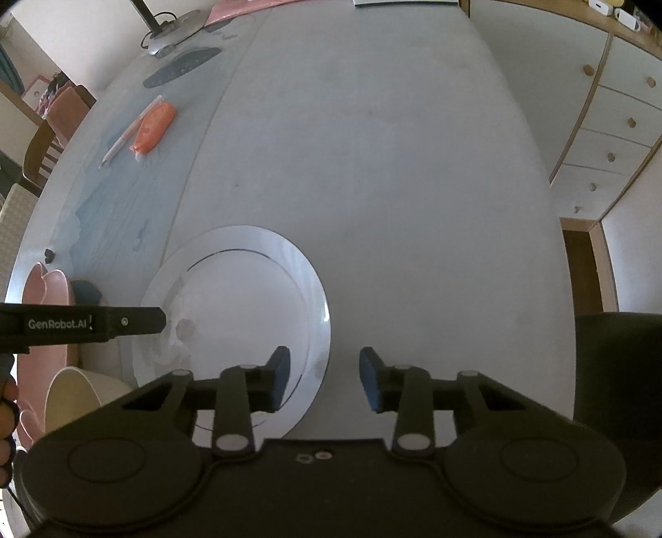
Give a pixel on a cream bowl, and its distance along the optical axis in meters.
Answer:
[78,397], 0.172 meters

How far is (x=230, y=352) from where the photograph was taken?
0.653 ft

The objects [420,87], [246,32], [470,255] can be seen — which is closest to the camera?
[470,255]

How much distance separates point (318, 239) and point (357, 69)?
208 millimetres

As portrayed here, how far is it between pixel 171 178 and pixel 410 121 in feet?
0.78

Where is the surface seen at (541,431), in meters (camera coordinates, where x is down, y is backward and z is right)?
(0.034, -0.051, 0.049)

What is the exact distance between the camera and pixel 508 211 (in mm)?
183

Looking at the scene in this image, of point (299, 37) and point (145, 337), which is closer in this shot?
point (145, 337)

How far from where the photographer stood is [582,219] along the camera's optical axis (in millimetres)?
771

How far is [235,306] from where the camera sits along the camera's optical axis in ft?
0.69

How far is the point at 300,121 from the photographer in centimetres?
25.8

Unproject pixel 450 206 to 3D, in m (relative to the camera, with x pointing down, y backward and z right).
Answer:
(-0.052, -0.195, 0.086)

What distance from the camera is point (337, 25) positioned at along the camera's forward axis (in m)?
0.32

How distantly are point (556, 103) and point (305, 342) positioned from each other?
0.68 m

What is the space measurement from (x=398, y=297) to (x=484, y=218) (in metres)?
0.08

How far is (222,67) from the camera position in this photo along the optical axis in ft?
1.13

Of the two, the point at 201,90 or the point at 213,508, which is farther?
the point at 201,90

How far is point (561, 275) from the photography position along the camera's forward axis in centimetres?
15.9

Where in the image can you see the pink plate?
[45,290]
